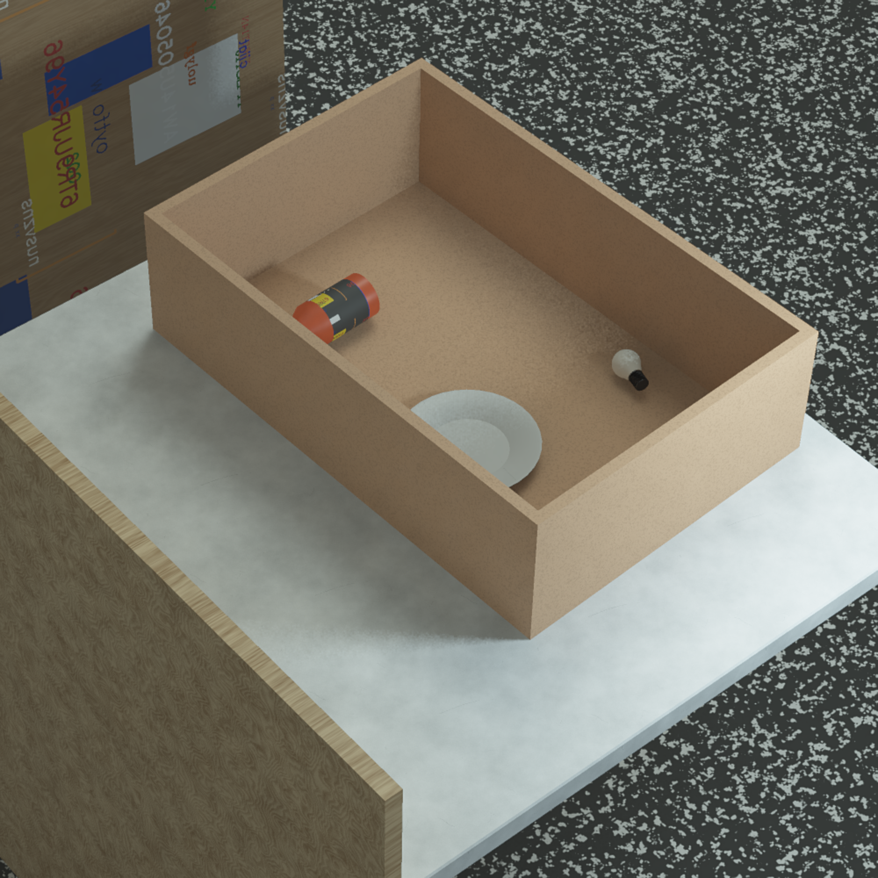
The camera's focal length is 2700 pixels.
Not the pixel distance, the real one: how far is the bottle at pixel 339,308 from the bulb at pixel 629,368? Answer in a sentence.
I get 0.3 meters.
If I'm looking through this camera, how far away is the bottle at pixel 339,308? Tell me briefly.
Depth: 2.9 meters.
Which of the two, the point at 587,515 or the point at 107,53, is further from the camera? Answer in a sentence.
The point at 107,53 is farther.
In the actual world, the point at 164,50 is how far from the point at 107,53? Answer in a sentence.
I'd say 0.1 meters.
I'm trying to figure out if the point at 328,430 or the point at 164,50 is closer to the camera. Which? Answer in a sentence.
That's the point at 328,430.
what is distance between the point at 29,516 and the point at 333,185
Answer in a sentence.
I get 0.6 meters.
I'm wondering how far the point at 587,515 is from the point at 557,484. Tell me briefly.
Estimated: 0.2 meters.
Depth to the bulb at pixel 629,368, please. Answer in a sentence.
It's roughly 2.9 meters from the lens.
